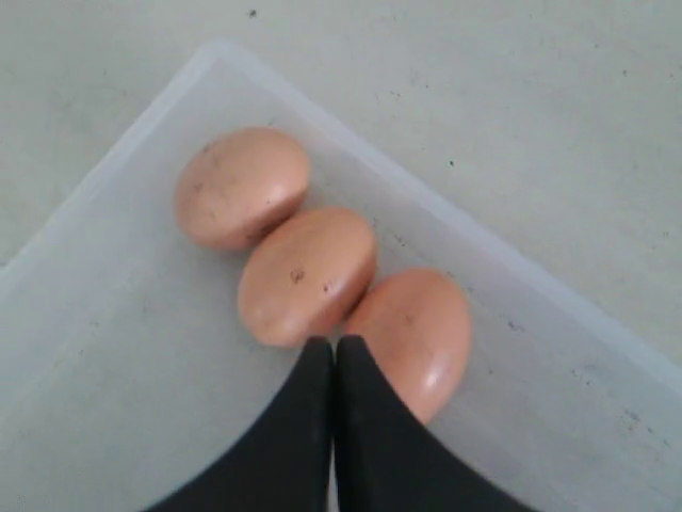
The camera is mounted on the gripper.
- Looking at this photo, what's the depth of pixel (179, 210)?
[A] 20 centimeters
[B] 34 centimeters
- [A]
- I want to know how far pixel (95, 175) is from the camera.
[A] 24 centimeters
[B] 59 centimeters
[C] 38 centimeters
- [A]
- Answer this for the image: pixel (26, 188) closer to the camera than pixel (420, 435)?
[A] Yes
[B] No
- [B]
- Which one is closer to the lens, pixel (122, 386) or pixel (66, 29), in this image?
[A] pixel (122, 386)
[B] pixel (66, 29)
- [A]
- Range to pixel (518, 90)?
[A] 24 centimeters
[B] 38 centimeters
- [A]
